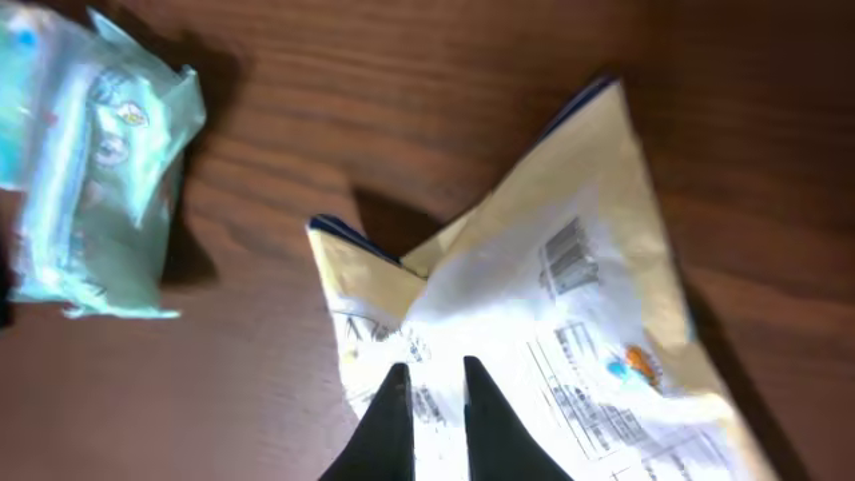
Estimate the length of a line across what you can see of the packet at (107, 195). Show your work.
Physical size ≈ 11.4 cm
Edge pixels: (91, 313), (130, 38)
Size in pixels = sqrt((130 - 91)^2 + (313 - 38)^2) = 278 px
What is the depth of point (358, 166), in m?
0.182
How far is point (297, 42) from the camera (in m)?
0.183
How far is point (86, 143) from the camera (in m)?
0.154
